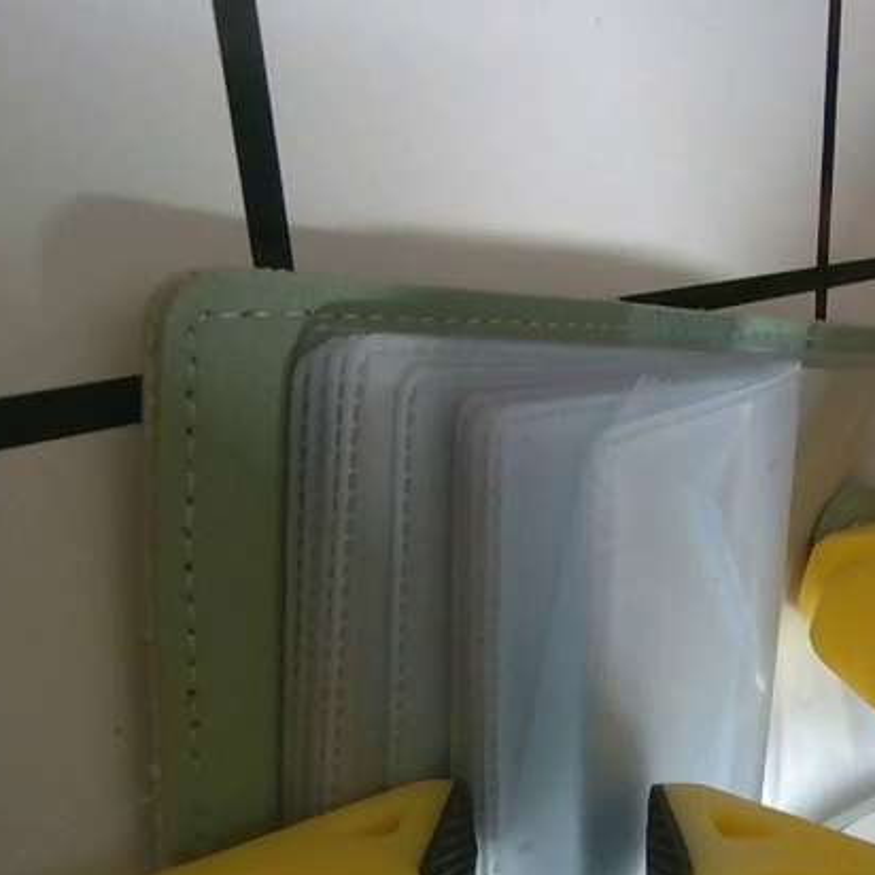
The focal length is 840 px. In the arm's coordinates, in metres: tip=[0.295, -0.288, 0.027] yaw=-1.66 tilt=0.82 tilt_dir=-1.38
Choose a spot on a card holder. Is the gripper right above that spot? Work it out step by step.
Card holder: at (224, 595)
Going straight down, the gripper lands at: (530, 802)
Offset right in the picture ≈ -0.029 m
Offset up in the picture ≈ 0.031 m
Picture right, in the arm's axes = (cos(yaw), sin(yaw)) = (cos(-1.66), sin(-1.66)) = (-0.089, -0.996)
Picture up, in the arm's axes = (-sin(yaw), cos(yaw)) = (0.996, -0.089)
Move = offset right * picture right + offset up * picture up = -0.029 * (-0.089, -0.996) + 0.031 * (0.996, -0.089) = (0.033, 0.026) m
Goal = tip + move = (0.295, -0.288) + (0.033, 0.026) = (0.328, -0.262) m
Distance to move = sqrt(0.033^2 + 0.026^2) = 0.042 m
Lined up (within 0.02 m)? 0.042 >= 0.02, so no
